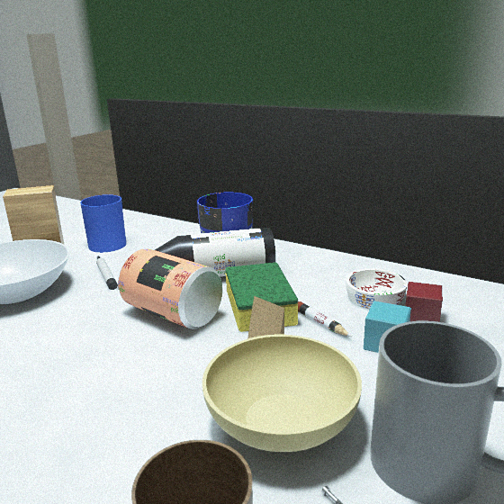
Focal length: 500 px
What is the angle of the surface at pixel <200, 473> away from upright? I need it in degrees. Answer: 2°
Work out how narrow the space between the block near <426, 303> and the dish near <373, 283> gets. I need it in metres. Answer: 0.006 metres
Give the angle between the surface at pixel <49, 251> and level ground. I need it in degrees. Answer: 60°
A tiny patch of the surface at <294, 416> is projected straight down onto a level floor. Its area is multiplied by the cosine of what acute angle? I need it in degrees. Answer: 0°
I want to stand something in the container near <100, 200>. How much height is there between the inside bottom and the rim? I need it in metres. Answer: 0.076 metres
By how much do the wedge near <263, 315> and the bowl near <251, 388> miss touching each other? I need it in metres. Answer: 0.045 metres
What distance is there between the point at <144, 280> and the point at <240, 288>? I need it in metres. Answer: 0.114 metres
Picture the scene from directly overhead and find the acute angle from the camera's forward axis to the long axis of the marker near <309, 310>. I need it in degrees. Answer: 36°
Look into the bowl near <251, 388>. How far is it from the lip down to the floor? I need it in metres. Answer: 0.043 metres
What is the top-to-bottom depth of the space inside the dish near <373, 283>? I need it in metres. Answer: 0.021 metres
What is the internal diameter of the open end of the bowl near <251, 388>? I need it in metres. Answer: 0.127 metres
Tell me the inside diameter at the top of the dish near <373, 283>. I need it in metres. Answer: 0.068 metres
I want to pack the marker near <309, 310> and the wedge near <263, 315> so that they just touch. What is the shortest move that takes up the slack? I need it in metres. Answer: 0.059 metres
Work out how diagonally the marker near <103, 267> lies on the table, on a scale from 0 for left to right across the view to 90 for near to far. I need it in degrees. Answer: 64°
